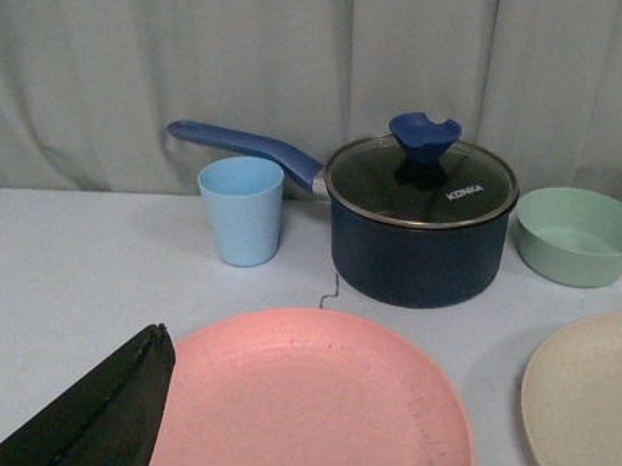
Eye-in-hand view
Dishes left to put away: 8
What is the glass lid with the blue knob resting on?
The glass lid is resting on a dark blue pot.
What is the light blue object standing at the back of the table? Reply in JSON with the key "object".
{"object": "cup"}
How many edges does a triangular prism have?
Nine edges
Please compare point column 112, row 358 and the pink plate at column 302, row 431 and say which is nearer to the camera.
point column 112, row 358
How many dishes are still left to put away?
There are 8 dishes left to put away.
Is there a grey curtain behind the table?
Yes, there is.
